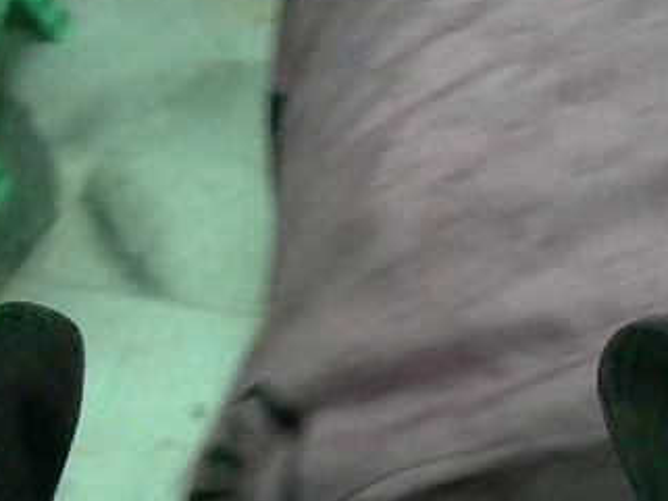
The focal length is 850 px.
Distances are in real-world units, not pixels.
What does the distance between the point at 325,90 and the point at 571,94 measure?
83 mm

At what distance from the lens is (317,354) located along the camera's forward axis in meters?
0.214

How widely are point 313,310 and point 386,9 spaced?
104mm

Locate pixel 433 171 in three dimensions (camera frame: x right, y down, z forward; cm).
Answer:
(2.4, -1.9, 20.8)

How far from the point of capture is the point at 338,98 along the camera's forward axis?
0.256 metres

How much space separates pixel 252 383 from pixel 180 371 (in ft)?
1.632

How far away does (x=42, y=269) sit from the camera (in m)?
0.807

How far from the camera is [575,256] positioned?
0.179 metres

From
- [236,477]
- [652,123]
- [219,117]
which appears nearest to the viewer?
[652,123]

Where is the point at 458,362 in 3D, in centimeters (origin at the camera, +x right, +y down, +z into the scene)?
(2.7, 2.5, 18.5)

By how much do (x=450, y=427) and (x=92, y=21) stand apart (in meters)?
0.931

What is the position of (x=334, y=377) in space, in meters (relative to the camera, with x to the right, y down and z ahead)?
(0.000, 0.031, 0.207)

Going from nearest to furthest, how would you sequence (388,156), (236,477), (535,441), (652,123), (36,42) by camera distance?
(535,441) < (652,123) < (388,156) < (236,477) < (36,42)

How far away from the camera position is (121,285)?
0.780m

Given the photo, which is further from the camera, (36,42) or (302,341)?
(36,42)

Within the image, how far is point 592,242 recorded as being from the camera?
180mm

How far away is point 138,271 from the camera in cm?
78.6

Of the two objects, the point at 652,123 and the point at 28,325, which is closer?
the point at 28,325

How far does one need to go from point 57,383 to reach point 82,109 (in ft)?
2.890

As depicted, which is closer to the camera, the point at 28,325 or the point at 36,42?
the point at 28,325

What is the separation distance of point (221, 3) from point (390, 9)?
30.22 inches

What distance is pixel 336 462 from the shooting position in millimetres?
204

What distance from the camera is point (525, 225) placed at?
7.40 inches
